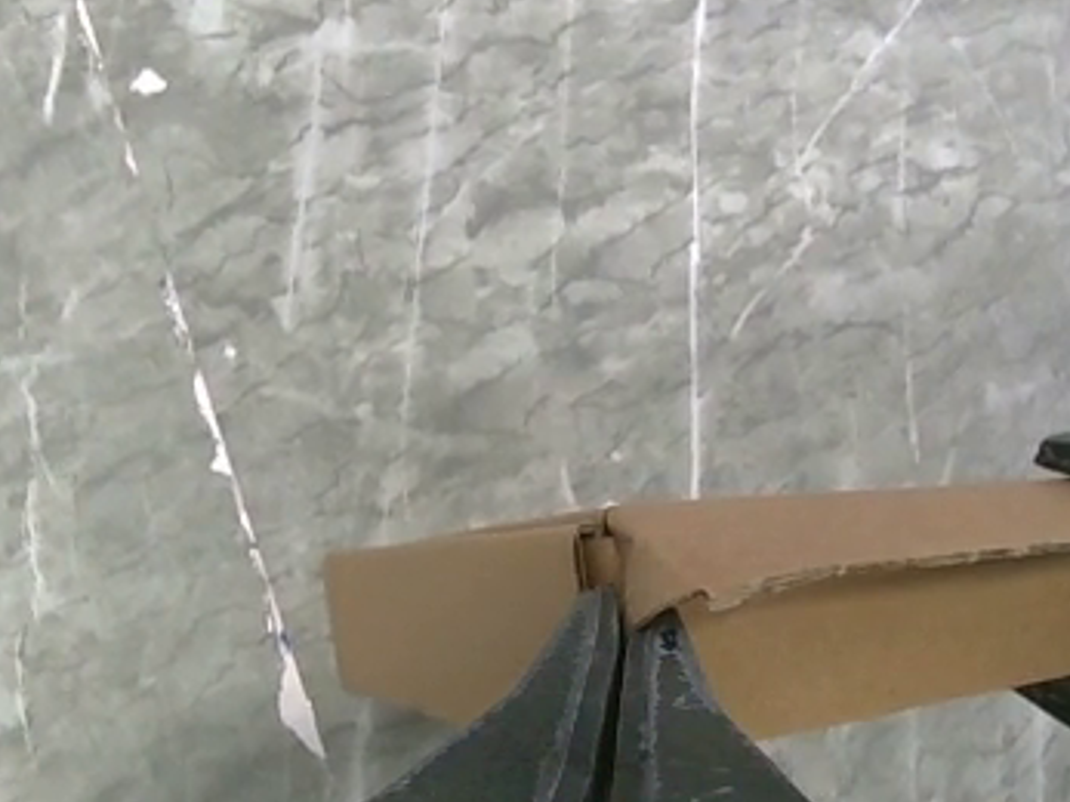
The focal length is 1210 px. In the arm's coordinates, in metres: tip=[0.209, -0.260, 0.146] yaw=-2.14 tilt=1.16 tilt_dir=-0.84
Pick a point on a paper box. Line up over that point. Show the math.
Paper box: at (849, 606)
Going straight down, the gripper lands at: (452, 649)
Offset right in the picture ≈ 0.035 m
Offset up in the picture ≈ 0.005 m
Picture right, in the arm's axes = (cos(yaw), sin(yaw)) = (cos(-2.14), sin(-2.14)) = (-0.539, -0.842)
Picture up, in the arm's axes = (-sin(yaw), cos(yaw)) = (0.842, -0.539)
Move = offset right × picture right + offset up × picture up = 0.035 × (-0.539, -0.842) + 0.005 × (0.842, -0.539) = (-0.015, -0.032) m
New position = tip + move = (0.209, -0.260) + (-0.015, -0.032) = (0.194, -0.292) m
Distance to move = √((-0.015)² + (-0.032)²) = 0.035 m
Lined up before the move (within 0.02 m)? 0.035 ≥ 0.02, so no
